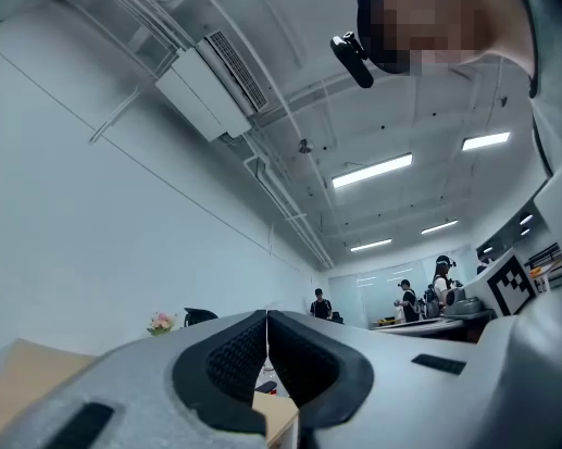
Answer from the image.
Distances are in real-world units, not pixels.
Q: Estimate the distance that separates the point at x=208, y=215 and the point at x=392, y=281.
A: 17.9ft
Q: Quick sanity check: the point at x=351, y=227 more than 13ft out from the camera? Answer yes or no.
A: yes
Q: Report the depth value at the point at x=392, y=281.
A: 14.7ft
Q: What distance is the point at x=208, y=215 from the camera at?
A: 5.4ft
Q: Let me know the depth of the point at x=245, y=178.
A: 8.6ft
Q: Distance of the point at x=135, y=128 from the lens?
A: 3.3ft
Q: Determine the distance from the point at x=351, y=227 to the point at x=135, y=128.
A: 18.1ft
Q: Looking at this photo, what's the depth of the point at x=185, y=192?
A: 4.7ft
